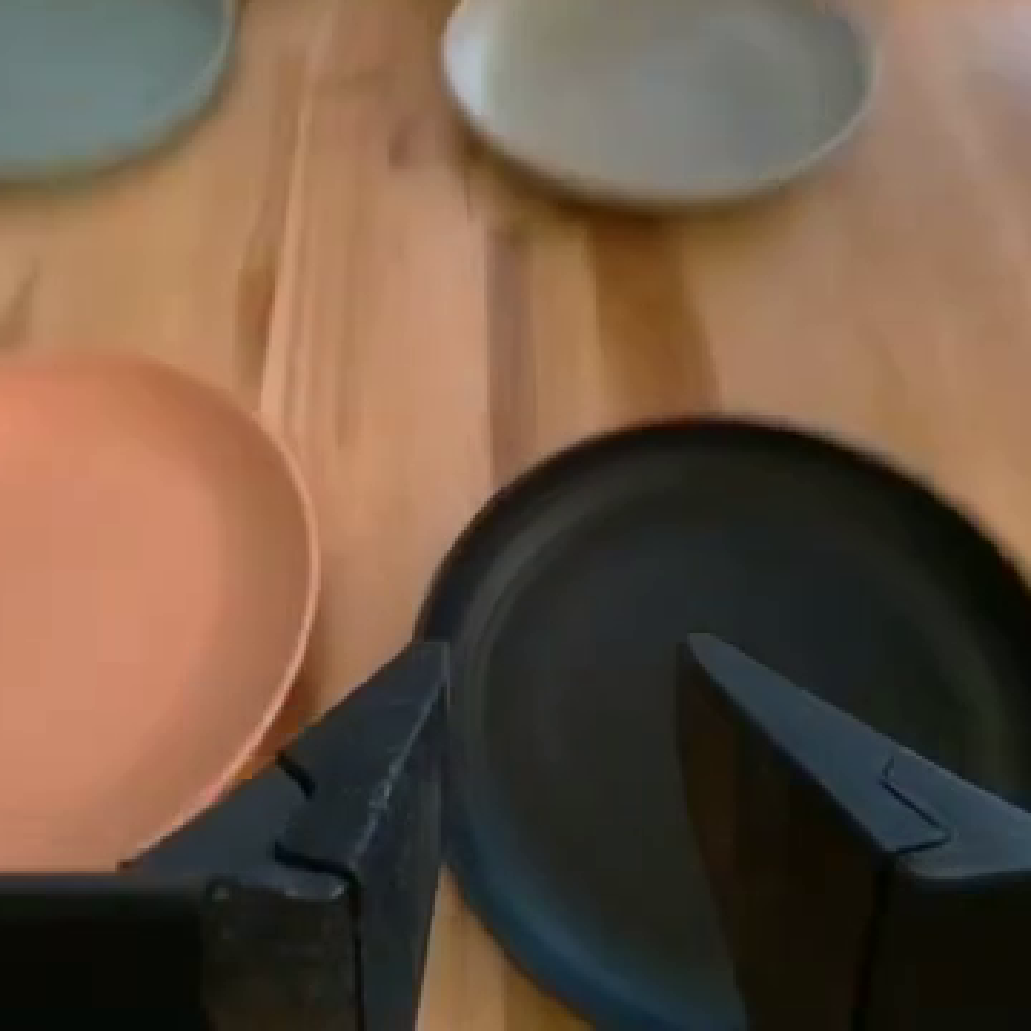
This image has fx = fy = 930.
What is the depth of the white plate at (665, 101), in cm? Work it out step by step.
Real size ≈ 18.1 cm
Edges: (459, 103), (866, 103)
Size in pixels = 866 - 459 = 407 px
Distance = focal length · real size / size in pixels = 930 · 18.1 / 407 = 41.4 cm
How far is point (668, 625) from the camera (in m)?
0.300
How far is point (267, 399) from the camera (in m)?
0.357
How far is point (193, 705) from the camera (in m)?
0.294
